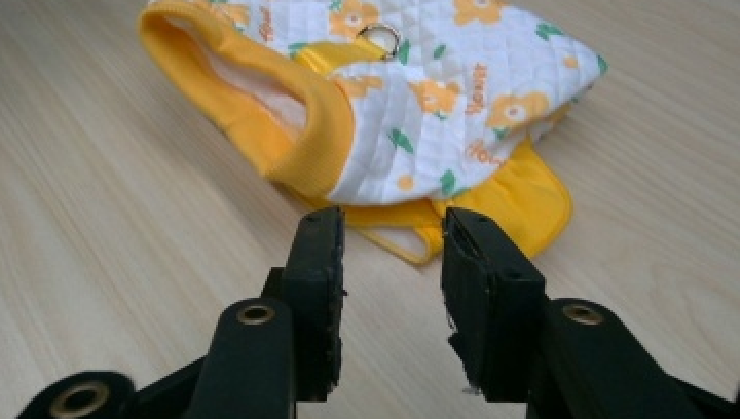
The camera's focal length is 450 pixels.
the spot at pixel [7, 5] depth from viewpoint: 27.5 cm
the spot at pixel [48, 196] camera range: 19.9 cm
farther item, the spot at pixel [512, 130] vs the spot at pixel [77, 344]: the spot at pixel [512, 130]
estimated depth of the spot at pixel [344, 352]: 17.0 cm
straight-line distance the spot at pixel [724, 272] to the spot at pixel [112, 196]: 27.8 cm
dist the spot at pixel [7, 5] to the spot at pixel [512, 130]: 31.6 cm
